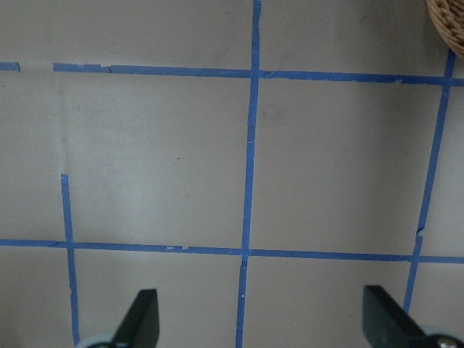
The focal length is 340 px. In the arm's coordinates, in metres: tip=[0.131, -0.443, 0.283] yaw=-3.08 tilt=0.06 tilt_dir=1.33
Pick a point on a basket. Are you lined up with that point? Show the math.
Basket: at (446, 12)
Where the gripper would land: (246, 180)
Error right in the picture ≈ 0.198 m
Error up in the picture ≈ 0.180 m
Picture right, in the arm's axes = (cos(yaw), sin(yaw)) = (cos(-3.08), sin(-3.08)) = (-0.998, -0.062)
Picture up, in the arm's axes = (-sin(yaw), cos(yaw)) = (0.062, -0.998)
Move = error right · picture right + error up · picture up = 0.198 · (-0.998, -0.062) + 0.180 · (0.062, -0.998) = (-0.186, -0.192) m
Goal = tip + move = (0.131, -0.443) + (-0.186, -0.192) = (-0.055, -0.635) m
Length of the move = √((-0.186)² + (-0.192)²) = 0.267 m
Lined up (within 0.02 m)? 0.267 ≥ 0.02, so no
